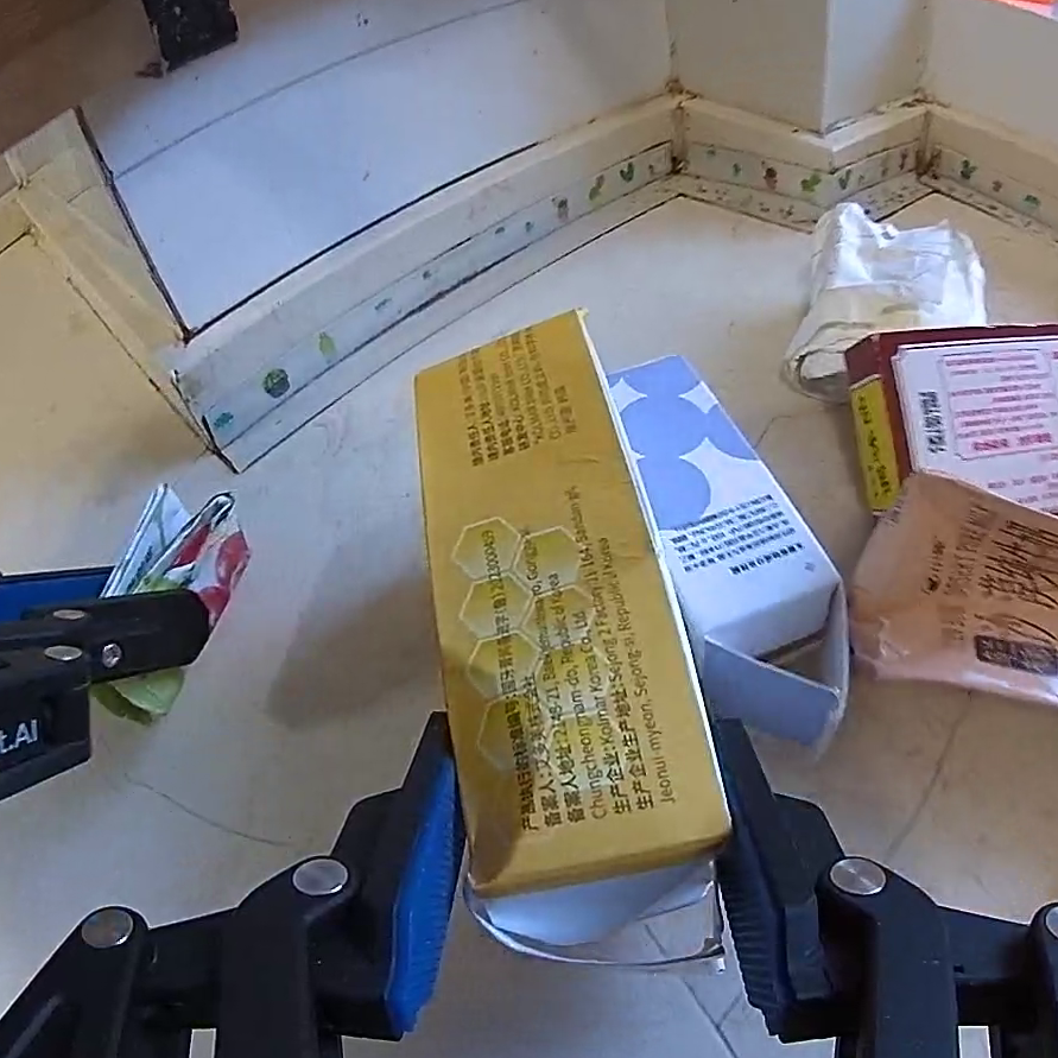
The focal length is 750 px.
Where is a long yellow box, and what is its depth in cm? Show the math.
Position in the image: (564, 603)
Endpoints: (439, 655), (678, 603)
Span in the image = √((678 − 439)² + (655 − 603)²) = 245 px
Real span ≈ 3.9 cm
Distance = focal length × real span ÷ span in the image = 750 × 3.9 ÷ 245 = 11.9 cm
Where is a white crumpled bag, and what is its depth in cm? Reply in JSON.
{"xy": [886, 295], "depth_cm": 19.7}
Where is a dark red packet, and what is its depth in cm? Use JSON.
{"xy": [1027, 424], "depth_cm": 17.0}
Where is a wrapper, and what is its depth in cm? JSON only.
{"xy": [172, 565], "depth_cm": 17.5}
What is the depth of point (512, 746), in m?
0.11
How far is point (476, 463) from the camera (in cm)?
14.0
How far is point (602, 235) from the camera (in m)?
0.31
